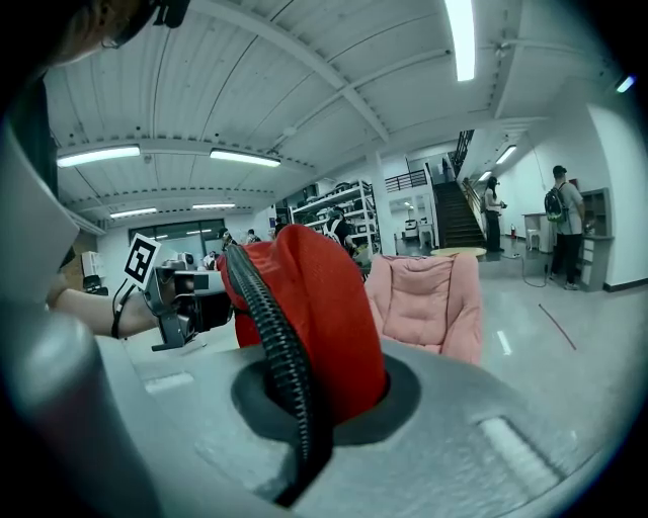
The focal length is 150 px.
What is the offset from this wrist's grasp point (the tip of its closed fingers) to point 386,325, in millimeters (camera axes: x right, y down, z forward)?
(358, 369, 724)

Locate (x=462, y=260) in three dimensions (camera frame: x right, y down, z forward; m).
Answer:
(0.732, 0.033, 0.673)

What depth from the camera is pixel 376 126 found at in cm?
199.0

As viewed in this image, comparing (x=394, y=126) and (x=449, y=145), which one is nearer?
(x=394, y=126)

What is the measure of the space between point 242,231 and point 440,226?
6474 mm

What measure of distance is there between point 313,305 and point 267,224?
6.066 m

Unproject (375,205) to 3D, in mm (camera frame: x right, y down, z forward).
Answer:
(944, -960, 2876)

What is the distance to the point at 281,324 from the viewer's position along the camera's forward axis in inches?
2.65

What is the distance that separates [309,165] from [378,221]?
7.018 ft

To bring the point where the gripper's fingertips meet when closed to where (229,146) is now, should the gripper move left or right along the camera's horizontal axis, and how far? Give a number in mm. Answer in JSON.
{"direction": "left", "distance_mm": 1639}

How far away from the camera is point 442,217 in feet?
12.966

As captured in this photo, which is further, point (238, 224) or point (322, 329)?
point (238, 224)

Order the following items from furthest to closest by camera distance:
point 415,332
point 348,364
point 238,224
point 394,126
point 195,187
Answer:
point 238,224 → point 195,187 → point 394,126 → point 415,332 → point 348,364

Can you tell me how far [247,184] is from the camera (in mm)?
3668

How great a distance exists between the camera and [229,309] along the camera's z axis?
0.201 meters

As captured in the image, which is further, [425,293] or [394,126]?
[394,126]

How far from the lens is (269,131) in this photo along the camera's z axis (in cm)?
194.3

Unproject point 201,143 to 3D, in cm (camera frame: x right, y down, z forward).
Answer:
(-193.1, -171.9, 164.9)

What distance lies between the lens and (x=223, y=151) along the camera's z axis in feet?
5.442

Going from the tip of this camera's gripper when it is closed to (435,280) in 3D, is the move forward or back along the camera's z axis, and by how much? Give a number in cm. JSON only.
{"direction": "forward", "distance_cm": 65.5}

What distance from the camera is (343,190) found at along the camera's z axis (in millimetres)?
2831

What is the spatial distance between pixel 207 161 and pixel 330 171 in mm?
2640

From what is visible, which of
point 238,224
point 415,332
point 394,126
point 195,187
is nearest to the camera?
point 415,332

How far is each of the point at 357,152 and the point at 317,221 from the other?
5.631ft

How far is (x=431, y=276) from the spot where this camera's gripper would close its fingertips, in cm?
90.8

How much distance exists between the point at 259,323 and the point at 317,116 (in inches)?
108.09

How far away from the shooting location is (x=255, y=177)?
340.8cm
